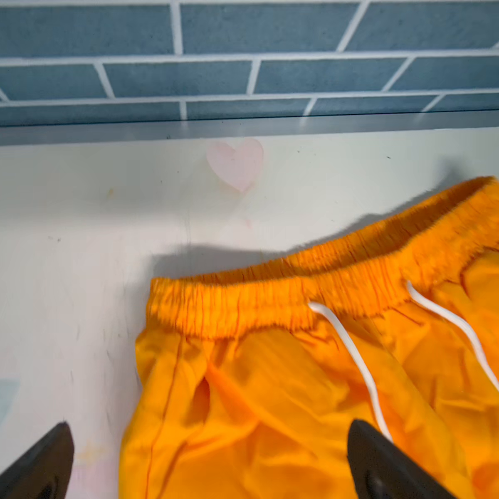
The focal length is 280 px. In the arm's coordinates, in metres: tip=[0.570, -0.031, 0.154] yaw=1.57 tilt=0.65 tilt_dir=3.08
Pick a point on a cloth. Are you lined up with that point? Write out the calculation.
Cloth: at (254, 399)
Spot straight below the gripper: (199, 377)
Gap right in the image ≈ 0.038 m
Gap up in the image ≈ -0.013 m
Image right, in the arm's axes = (cos(yaw), sin(yaw)) = (cos(1.57), sin(1.57)) = (0.001, 1.000)
Image up, in the arm's axes = (-sin(yaw), cos(yaw)) = (-1.000, 0.001)
Move = gap right × image right + gap up × image up = 0.038 × (0.001, 1.000) + (-0.013) × (-1.000, 0.001) = (0.013, 0.038) m
New position = tip + move = (0.570, -0.031) + (0.013, 0.038) = (0.583, 0.007) m
Length of the move = √(0.013² + 0.038²) = 0.040 m
Lined up (within 0.02 m)? 0.040 ≥ 0.02, so no
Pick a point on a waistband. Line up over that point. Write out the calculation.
Waistband: at (351, 274)
Spot straight below the gripper: (199, 377)
Gap right in the image ≈ 0.125 m
Gap up in the image ≈ 0.072 m
Image right, in the arm's axes = (cos(yaw), sin(yaw)) = (cos(1.57), sin(1.57)) = (0.001, 1.000)
Image up, in the arm's axes = (-sin(yaw), cos(yaw)) = (-1.000, 0.001)
Move = gap right × image right + gap up × image up = 0.125 × (0.001, 1.000) + 0.072 × (-1.000, 0.001) = (-0.072, 0.125) m
New position = tip + move = (0.570, -0.031) + (-0.072, 0.125) = (0.498, 0.094) m
Length of the move = √((-0.072)² + 0.125²) = 0.144 m
Lined up already (within 0.02 m)? 0.144 ≥ 0.02, so no
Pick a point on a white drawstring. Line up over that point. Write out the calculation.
White drawstring: at (423, 302)
Spot straight below the gripper: (199, 377)
Gap right in the image ≈ 0.170 m
Gap up in the image ≈ 0.049 m
Image right, in the arm's axes = (cos(yaw), sin(yaw)) = (cos(1.57), sin(1.57)) = (0.001, 1.000)
Image up, in the arm's axes = (-sin(yaw), cos(yaw)) = (-1.000, 0.001)
Move = gap right × image right + gap up × image up = 0.170 × (0.001, 1.000) + 0.049 × (-1.000, 0.001) = (-0.049, 0.170) m
New position = tip + move = (0.570, -0.031) + (-0.049, 0.170) = (0.521, 0.139) m
Length of the move = √((-0.049)² + 0.170²) = 0.177 m
Lined up already (within 0.02 m)? 0.177 ≥ 0.02, so no
